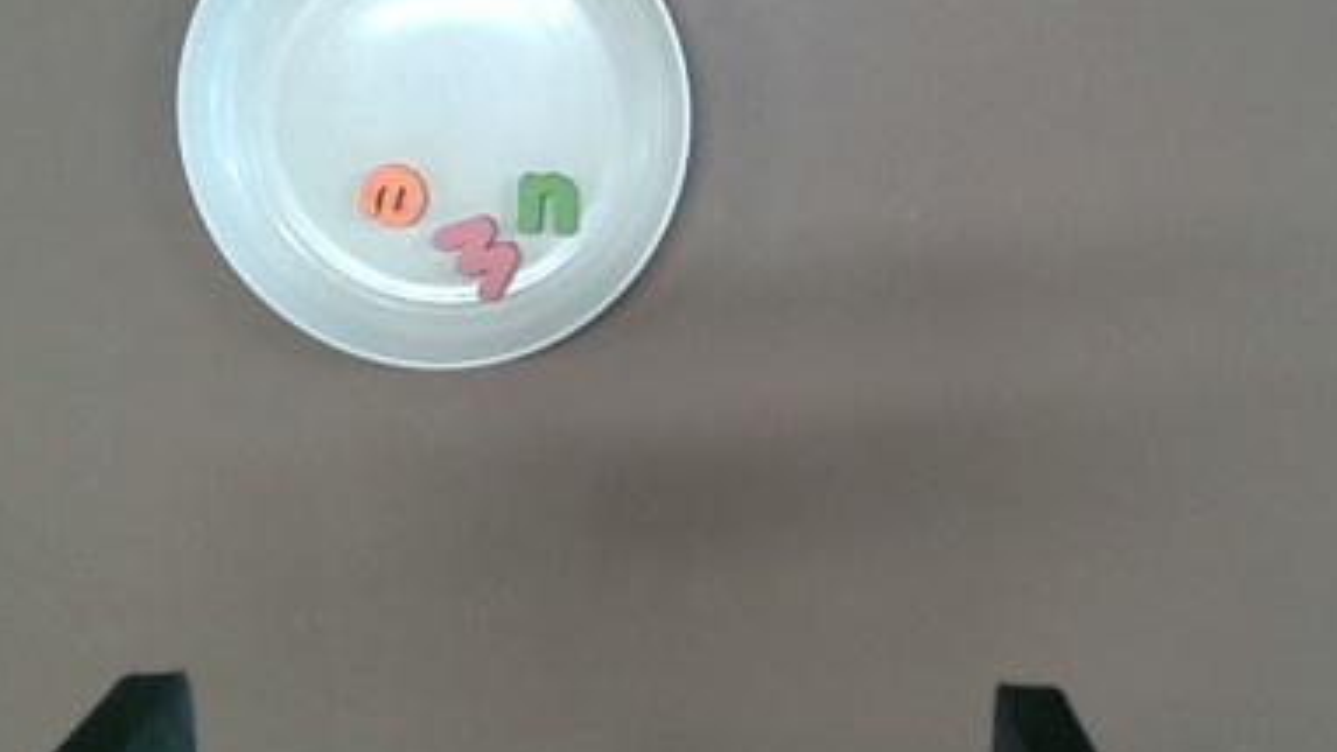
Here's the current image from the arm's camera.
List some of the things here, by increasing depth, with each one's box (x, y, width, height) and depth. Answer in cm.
1. orange button: [360, 164, 67, 63], 54.0 cm
2. green letter n: [518, 171, 63, 63], 54.1 cm

